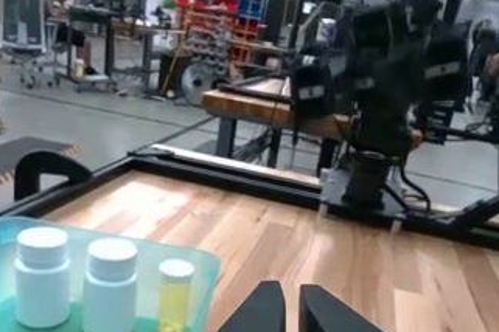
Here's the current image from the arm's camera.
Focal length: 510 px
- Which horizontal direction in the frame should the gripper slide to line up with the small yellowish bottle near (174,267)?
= left
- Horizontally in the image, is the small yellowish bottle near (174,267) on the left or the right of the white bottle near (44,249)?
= right
